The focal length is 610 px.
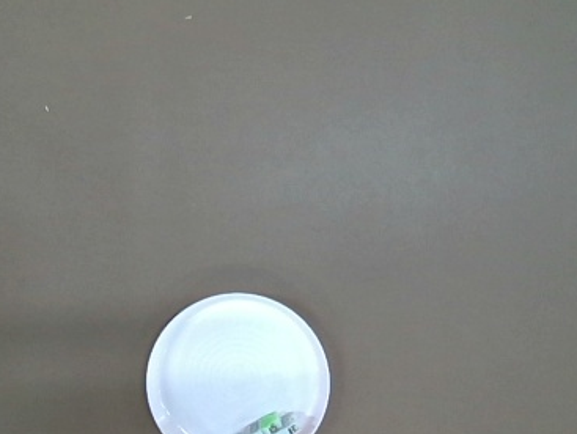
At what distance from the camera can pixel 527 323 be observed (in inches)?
24.60

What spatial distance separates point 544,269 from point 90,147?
477 mm

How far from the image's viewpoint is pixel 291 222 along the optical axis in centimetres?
61.9

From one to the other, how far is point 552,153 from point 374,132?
7.10 inches

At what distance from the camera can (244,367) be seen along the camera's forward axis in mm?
612

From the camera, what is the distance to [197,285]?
61.4 centimetres

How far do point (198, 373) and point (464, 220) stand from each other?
0.312 metres

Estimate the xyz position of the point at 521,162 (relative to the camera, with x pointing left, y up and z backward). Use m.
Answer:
(-0.233, 0.053, -0.628)

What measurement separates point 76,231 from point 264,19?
0.284 meters

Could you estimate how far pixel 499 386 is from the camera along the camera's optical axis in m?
0.622

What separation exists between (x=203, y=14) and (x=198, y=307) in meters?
0.290

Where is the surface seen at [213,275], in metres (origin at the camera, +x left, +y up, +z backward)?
(0.077, -0.060, -0.615)

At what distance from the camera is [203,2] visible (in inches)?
24.43

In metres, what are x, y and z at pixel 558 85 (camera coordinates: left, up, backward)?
(-0.269, 0.129, -0.631)

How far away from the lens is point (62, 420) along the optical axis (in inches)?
23.87

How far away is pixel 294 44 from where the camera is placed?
623mm

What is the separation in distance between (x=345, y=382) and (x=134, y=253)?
253 millimetres

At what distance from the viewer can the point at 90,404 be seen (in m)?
0.608
